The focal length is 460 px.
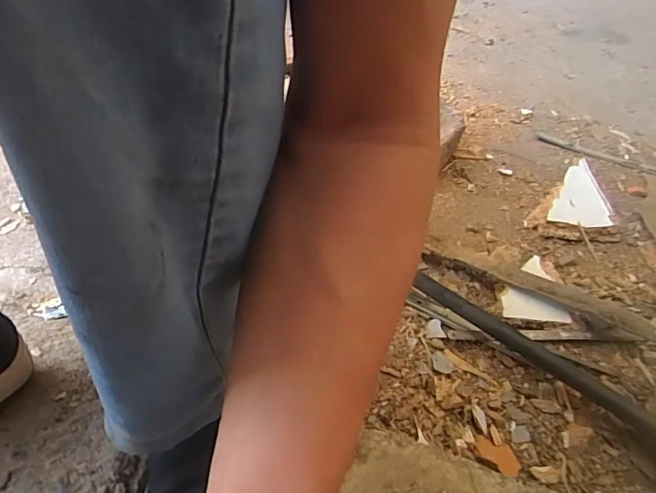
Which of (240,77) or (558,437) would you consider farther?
(558,437)

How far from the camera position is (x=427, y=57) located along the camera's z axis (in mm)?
214

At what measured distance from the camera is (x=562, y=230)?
572 mm

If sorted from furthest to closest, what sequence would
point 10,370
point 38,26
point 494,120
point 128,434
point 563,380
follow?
point 494,120
point 563,380
point 10,370
point 128,434
point 38,26

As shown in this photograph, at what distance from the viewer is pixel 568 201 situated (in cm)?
60.8

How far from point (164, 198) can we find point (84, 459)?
28.1 cm

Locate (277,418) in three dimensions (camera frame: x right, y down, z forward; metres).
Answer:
(-0.021, 0.071, 0.190)

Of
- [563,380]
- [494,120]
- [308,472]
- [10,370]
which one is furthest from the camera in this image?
[494,120]

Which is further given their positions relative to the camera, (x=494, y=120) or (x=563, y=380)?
(x=494, y=120)

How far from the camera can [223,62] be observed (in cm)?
14.0

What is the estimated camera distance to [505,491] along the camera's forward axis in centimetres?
30.2

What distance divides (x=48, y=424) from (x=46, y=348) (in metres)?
0.101

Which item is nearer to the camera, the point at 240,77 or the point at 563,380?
the point at 240,77

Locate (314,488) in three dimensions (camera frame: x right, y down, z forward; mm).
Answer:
(-5, 95, 181)

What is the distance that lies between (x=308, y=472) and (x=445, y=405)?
0.946 feet

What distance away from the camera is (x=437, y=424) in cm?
42.9

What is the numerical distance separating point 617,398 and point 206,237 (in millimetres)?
391

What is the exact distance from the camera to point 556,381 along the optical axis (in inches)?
17.67

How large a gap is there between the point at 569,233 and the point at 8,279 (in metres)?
0.686

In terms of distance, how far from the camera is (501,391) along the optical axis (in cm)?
44.8

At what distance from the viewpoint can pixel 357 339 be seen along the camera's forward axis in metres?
0.199

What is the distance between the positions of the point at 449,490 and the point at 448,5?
286 millimetres

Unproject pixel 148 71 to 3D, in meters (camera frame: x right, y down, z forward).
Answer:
(-0.050, -0.049, 0.130)
